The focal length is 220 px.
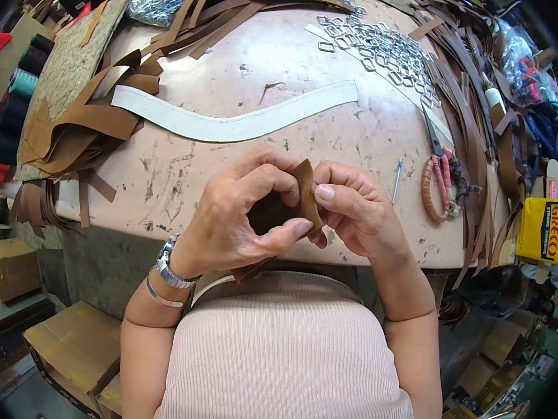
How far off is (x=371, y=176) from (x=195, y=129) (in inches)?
8.08

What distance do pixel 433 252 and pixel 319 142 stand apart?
0.804 feet

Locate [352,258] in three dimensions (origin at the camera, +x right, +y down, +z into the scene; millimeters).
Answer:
(94, 63, 258)

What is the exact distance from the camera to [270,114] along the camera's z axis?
243mm

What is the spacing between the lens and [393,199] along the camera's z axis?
0.257 metres

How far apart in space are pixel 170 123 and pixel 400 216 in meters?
0.327

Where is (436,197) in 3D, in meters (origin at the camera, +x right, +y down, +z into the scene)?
(0.239, -0.019, 0.260)

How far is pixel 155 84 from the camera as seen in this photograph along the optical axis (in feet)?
0.696

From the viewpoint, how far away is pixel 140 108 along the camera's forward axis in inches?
8.65

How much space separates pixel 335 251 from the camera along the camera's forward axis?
253mm

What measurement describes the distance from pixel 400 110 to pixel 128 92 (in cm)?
39.1

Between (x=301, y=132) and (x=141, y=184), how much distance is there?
0.708 feet

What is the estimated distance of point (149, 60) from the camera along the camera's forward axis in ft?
0.737

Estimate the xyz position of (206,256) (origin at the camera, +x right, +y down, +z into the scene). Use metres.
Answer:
(-0.054, 0.035, 0.151)

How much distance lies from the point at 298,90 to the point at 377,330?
0.325 meters

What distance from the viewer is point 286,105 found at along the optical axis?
9.56 inches

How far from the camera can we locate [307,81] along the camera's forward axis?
245 millimetres

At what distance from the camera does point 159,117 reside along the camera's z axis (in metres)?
0.226
